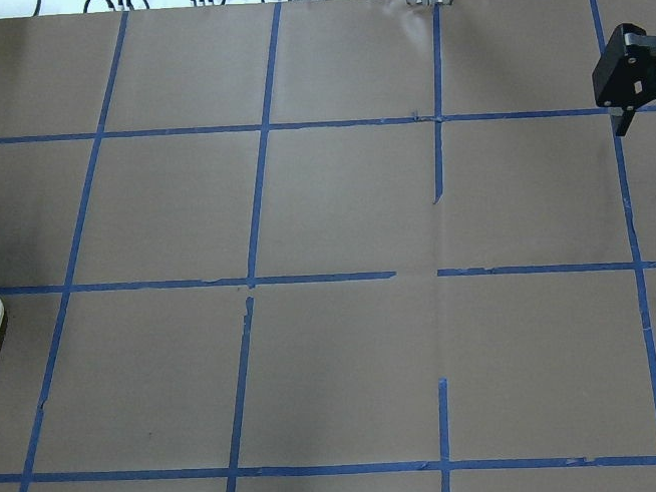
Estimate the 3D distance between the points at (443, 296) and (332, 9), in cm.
51.8
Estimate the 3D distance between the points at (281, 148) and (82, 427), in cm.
44.0
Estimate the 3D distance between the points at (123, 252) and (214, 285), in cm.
13.6
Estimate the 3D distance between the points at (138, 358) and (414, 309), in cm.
34.4
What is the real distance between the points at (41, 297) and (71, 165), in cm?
20.2
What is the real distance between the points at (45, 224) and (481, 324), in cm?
60.3
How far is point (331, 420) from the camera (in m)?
0.814
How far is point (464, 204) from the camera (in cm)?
91.8
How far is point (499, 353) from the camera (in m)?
0.835
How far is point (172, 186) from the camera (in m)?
0.959
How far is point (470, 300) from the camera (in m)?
0.866
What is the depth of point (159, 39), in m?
1.080
